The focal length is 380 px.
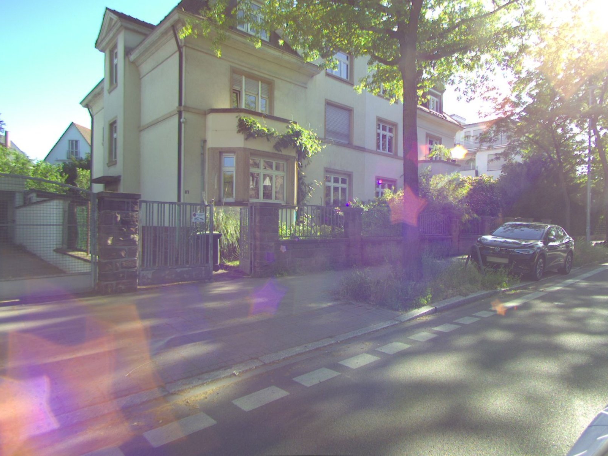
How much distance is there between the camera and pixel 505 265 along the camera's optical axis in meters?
9.62

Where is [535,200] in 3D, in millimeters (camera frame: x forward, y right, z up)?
(25406, 15792, 1795)

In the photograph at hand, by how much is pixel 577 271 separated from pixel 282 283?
10451 millimetres

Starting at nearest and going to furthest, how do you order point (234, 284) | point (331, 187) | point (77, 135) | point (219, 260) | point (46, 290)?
1. point (46, 290)
2. point (234, 284)
3. point (219, 260)
4. point (331, 187)
5. point (77, 135)

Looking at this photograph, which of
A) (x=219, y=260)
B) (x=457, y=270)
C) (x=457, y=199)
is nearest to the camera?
(x=457, y=270)

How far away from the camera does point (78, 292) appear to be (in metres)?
6.96

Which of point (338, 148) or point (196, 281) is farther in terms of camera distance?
point (338, 148)

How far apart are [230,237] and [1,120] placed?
42.8 meters

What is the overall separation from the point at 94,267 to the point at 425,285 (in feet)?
21.7

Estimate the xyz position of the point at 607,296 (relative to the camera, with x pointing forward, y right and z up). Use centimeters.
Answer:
(809, 659, -142)

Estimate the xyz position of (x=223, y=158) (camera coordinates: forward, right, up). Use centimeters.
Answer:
(1581, -337, 280)

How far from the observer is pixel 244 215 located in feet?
33.1

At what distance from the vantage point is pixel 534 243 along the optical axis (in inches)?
411

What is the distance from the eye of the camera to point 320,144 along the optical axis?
16167mm

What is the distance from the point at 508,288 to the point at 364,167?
11865 millimetres

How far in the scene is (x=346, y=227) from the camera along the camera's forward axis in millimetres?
11539

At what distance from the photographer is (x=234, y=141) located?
13333 mm

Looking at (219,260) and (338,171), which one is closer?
(219,260)

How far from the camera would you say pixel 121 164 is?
1600 cm

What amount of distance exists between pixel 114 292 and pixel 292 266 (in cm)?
435

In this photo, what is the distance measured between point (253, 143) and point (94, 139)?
13.5 m

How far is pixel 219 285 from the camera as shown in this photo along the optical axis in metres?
7.86

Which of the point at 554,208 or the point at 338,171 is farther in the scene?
the point at 554,208
